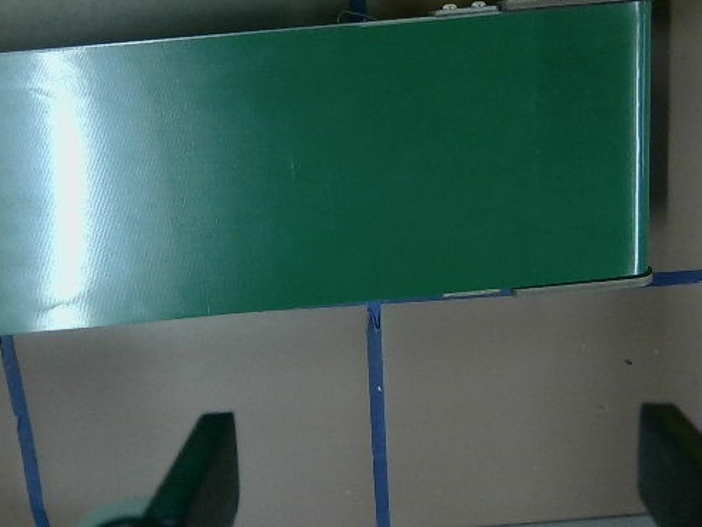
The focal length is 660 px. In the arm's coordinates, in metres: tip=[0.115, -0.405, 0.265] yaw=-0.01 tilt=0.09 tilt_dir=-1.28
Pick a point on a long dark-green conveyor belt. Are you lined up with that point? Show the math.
Long dark-green conveyor belt: at (430, 155)
Spot straight below the gripper: (397, 224)
Error right in the image: about 0.018 m
Error up in the image: about 0.037 m
Image right, in the arm's axes = (cos(yaw), sin(yaw)) = (cos(-0.01), sin(-0.01)) = (1.000, -0.010)
Image up, in the arm's axes = (-sin(yaw), cos(yaw)) = (0.010, 1.000)
Move = error right * image right + error up * image up = 0.018 * (1.000, -0.010) + 0.037 * (0.010, 1.000) = (0.018, 0.037) m
New position = tip + move = (0.115, -0.405) + (0.018, 0.037) = (0.133, -0.368) m
Distance to move = sqrt(0.018^2 + 0.037^2) = 0.041 m
Lined up (within 0.02 m)? 0.041 >= 0.02, so no
